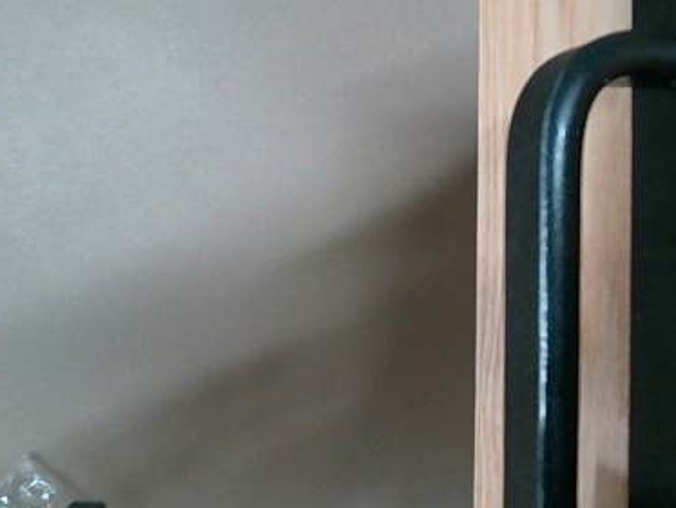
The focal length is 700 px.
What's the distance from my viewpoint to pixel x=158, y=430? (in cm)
34
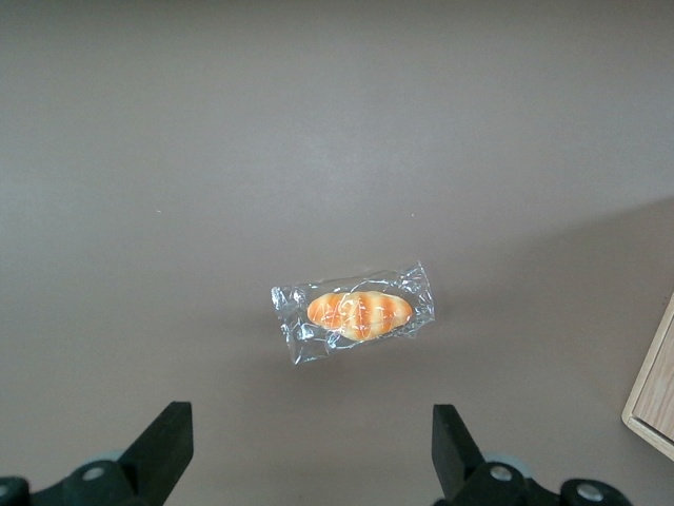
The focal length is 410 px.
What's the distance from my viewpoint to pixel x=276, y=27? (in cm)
51
